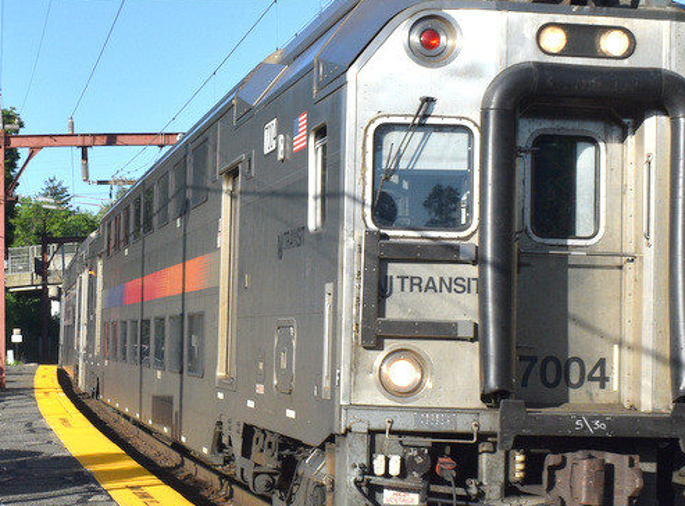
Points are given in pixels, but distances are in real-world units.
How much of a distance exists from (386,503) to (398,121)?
2149 mm

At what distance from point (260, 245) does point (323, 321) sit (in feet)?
7.41

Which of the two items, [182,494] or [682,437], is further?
[182,494]

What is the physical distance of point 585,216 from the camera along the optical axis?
743 cm

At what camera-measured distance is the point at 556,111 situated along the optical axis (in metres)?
7.40

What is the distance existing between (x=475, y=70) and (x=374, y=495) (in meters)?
2.48

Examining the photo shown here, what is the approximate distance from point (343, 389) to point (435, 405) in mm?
511

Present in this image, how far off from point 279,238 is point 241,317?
1656mm

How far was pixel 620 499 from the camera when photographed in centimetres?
680

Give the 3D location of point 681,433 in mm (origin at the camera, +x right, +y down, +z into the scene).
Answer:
(1843, 977, 6925)

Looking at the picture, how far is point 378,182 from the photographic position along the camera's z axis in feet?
23.3

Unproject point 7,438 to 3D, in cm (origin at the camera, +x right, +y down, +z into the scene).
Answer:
(-505, 280, 1881)

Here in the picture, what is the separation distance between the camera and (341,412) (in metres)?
6.95

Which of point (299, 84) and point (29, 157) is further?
point (29, 157)

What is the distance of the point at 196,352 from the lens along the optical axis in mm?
12466

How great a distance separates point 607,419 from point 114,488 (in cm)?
739

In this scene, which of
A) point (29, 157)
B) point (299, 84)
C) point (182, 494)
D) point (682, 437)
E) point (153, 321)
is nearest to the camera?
point (682, 437)

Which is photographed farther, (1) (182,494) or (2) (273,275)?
(1) (182,494)

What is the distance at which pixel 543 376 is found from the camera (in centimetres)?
726

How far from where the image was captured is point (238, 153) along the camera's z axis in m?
10.7

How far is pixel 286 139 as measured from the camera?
8.69 metres

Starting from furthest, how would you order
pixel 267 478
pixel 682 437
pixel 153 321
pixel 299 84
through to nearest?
pixel 153 321
pixel 267 478
pixel 299 84
pixel 682 437

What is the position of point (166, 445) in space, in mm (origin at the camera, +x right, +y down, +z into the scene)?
(-2725, 2965, 19325)
